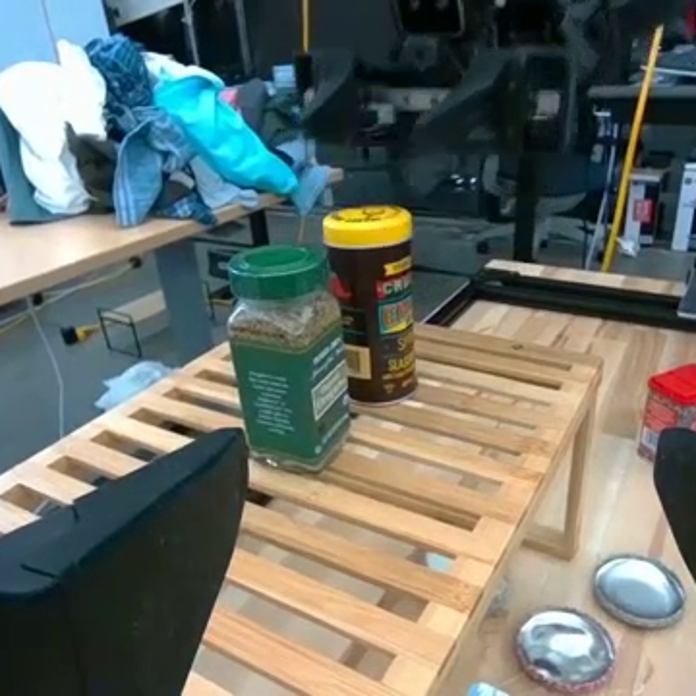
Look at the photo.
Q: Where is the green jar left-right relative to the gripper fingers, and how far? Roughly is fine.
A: 0.06 metres left.
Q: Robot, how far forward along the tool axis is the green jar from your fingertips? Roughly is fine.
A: 0.17 metres.
